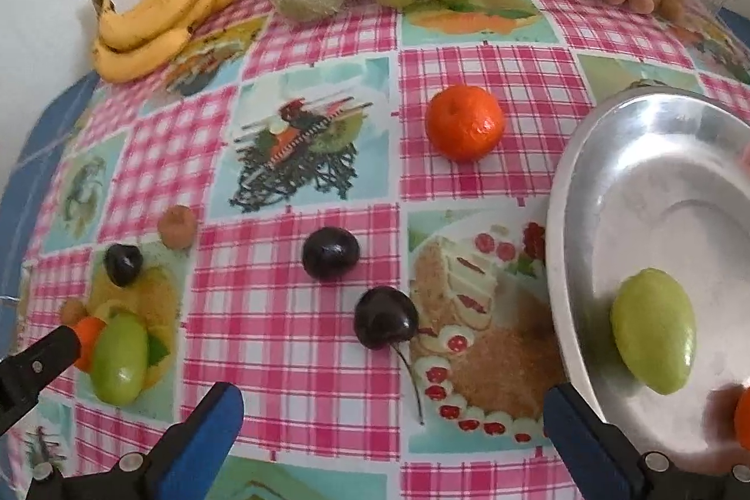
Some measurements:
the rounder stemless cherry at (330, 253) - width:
2.7 cm.
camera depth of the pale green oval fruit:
11.2 cm.
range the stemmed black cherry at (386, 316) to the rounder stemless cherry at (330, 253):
3.8 cm.
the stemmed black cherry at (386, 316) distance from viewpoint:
14.7 cm.
